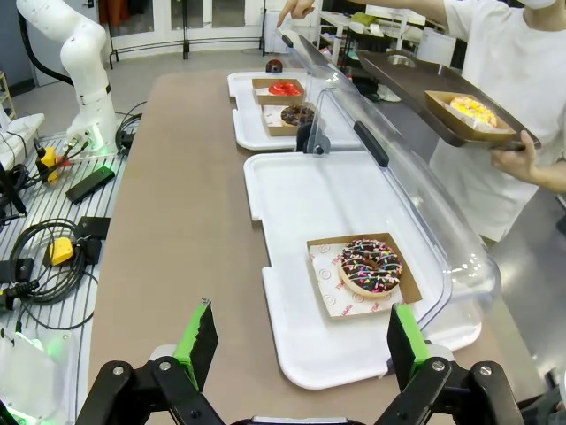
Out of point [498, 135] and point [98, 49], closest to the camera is point [498, 135].
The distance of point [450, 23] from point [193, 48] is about 422 cm.
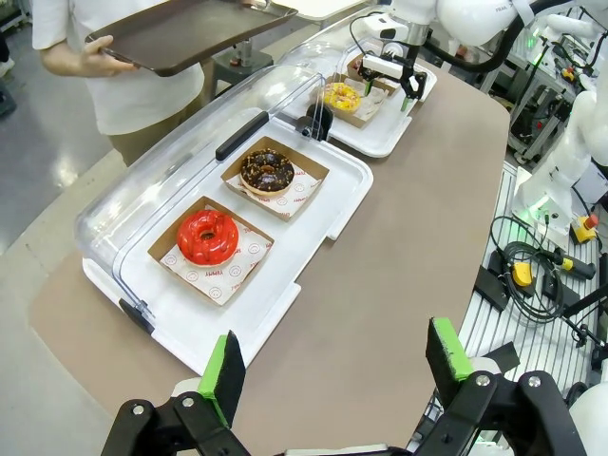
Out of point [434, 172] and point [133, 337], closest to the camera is point [133, 337].
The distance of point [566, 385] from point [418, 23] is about 88 cm.
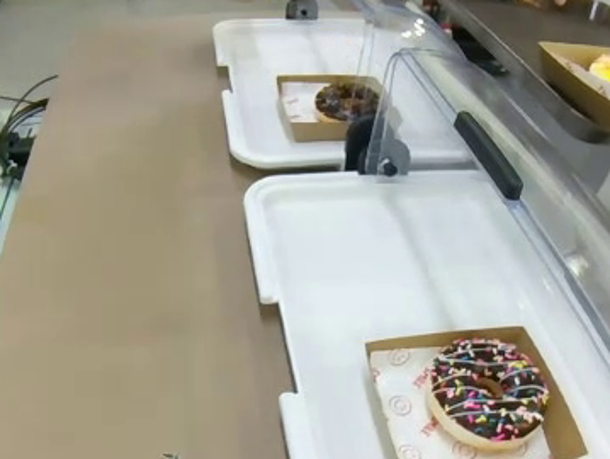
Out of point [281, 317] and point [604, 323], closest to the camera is point [604, 323].
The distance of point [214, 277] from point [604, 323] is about 37 cm.
